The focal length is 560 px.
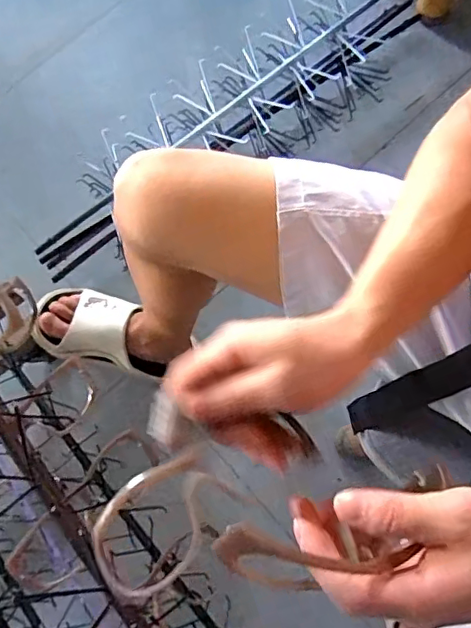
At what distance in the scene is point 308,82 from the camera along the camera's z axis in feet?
2.93

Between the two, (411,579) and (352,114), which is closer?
(411,579)

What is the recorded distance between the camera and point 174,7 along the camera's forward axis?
1.02 meters

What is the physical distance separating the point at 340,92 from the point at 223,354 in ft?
2.35

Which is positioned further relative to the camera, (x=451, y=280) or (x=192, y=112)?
(x=192, y=112)

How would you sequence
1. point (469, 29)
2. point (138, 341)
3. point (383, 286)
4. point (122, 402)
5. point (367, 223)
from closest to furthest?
point (383, 286)
point (367, 223)
point (138, 341)
point (122, 402)
point (469, 29)

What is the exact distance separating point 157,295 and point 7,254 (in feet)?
1.35

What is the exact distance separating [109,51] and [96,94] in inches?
3.10

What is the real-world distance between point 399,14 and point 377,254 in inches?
29.04

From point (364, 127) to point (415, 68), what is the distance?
138 millimetres

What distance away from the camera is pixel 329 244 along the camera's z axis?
43.3 centimetres

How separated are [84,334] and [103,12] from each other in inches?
23.52

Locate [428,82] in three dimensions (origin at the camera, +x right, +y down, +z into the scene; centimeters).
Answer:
(31.9, -38.3, 92.9)

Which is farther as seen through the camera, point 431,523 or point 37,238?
point 37,238

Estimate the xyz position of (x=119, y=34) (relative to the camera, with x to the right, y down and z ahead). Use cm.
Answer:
(-20.4, -49.2, 98.2)

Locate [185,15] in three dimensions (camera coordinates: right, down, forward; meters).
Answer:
(-0.091, -0.545, 1.019)

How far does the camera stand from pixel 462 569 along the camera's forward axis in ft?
0.88

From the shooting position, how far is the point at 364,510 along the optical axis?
287mm

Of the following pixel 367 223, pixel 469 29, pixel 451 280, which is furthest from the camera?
pixel 469 29

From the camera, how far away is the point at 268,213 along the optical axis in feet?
1.48

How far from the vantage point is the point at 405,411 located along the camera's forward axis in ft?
1.75

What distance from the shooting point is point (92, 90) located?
976mm

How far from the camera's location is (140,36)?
1.00m
